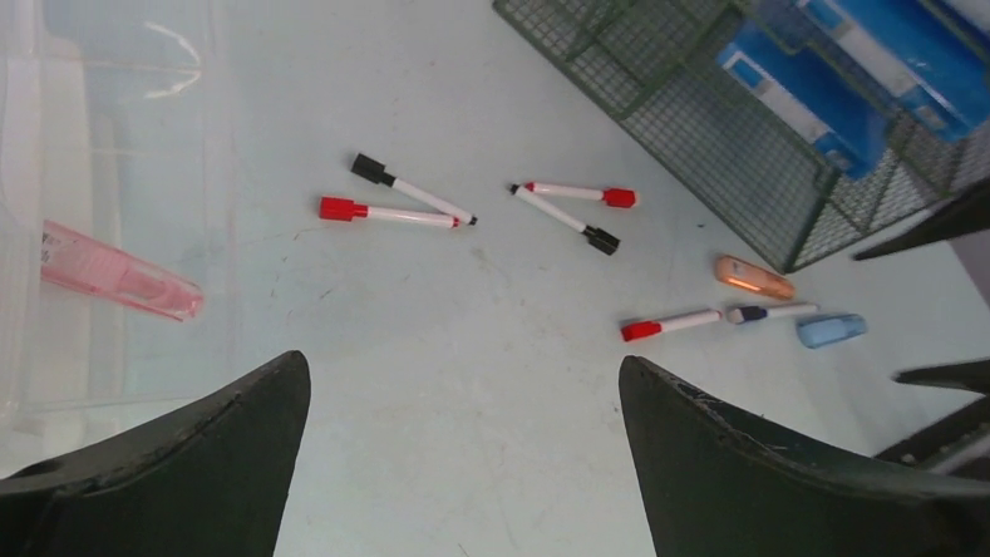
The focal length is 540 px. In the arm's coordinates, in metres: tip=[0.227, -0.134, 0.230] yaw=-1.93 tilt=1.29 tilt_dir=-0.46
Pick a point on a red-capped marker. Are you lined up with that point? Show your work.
Red-capped marker: pixel (340, 210)
Spot straight below the gripper: (357, 459)
Error right in the image ~ -0.026 m
Error up in the image ~ 0.173 m
Image right, in the arm's axes = (cos(yaw), sin(yaw)) = (cos(-1.93), sin(-1.93)) = (-0.352, -0.936)
Image up, in the arm's axes = (-sin(yaw), cos(yaw)) = (0.936, -0.352)
Move = error right * image right + error up * image up = -0.026 * (-0.352, -0.936) + 0.173 * (0.936, -0.352) = (0.171, -0.037) m
New position = tip + move = (0.227, -0.134) + (0.171, -0.037) = (0.398, -0.171) m
Length of the move = sqrt(0.171**2 + (-0.037)**2) = 0.175 m
Lined up (within 0.02 m)? 0.175 >= 0.02, so no
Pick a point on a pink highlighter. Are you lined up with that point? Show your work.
Pink highlighter: pixel (89, 266)
Spot straight below the gripper: (357, 459)
Error right in the image ~ -0.143 m
Error up in the image ~ 0.073 m
Image right, in the arm's axes = (cos(yaw), sin(yaw)) = (cos(-1.93), sin(-1.93)) = (-0.352, -0.936)
Image up, in the arm's axes = (-sin(yaw), cos(yaw)) = (0.936, -0.352)
Move = error right * image right + error up * image up = -0.143 * (-0.352, -0.936) + 0.073 * (0.936, -0.352) = (0.119, 0.108) m
New position = tip + move = (0.227, -0.134) + (0.119, 0.108) = (0.346, -0.026) m
Length of the move = sqrt(0.119**2 + 0.108**2) = 0.161 m
Lined up (within 0.02 m)? 0.161 >= 0.02, so no
